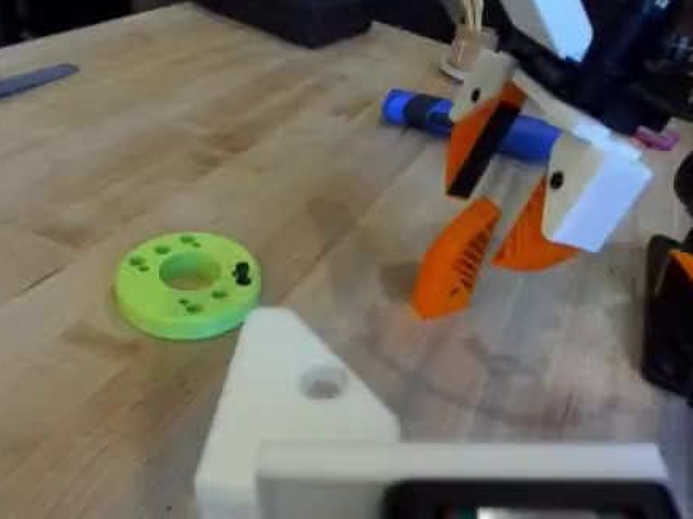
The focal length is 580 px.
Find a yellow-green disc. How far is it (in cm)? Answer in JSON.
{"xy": [186, 275], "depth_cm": 39.7}
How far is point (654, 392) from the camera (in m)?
0.400
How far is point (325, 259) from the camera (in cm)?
44.6
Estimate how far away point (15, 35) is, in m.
2.611
